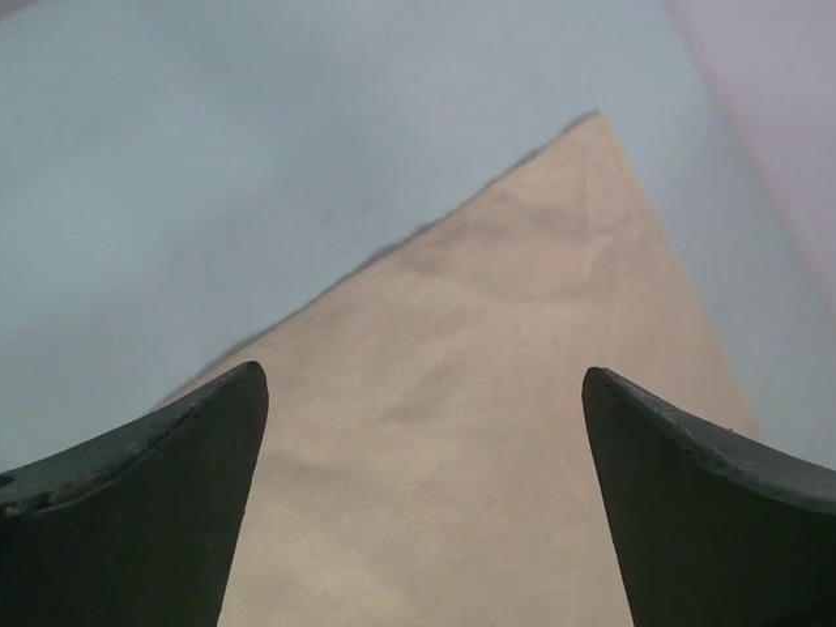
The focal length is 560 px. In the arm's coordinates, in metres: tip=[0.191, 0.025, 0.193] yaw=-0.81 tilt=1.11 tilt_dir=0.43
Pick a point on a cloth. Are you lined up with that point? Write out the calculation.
Cloth: at (426, 516)
Spot straight below the gripper: (235, 388)
Offset right in the image ≈ 0.124 m
Offset up in the image ≈ -0.083 m
Image right, in the arm's axes = (cos(yaw), sin(yaw)) = (cos(-0.81), sin(-0.81)) = (0.689, -0.724)
Image up, in the arm's axes = (-sin(yaw), cos(yaw)) = (0.724, 0.689)
Move = offset right * image right + offset up * image up = 0.124 * (0.689, -0.724) + (-0.083) * (0.724, 0.689) = (0.025, -0.147) m
Goal = tip + move = (0.191, 0.025) + (0.025, -0.147) = (0.216, -0.122) m
Distance to move = sqrt(0.025^2 + (-0.147)^2) = 0.149 m
Lined up (within 0.02 m)? 0.149 >= 0.02, so no
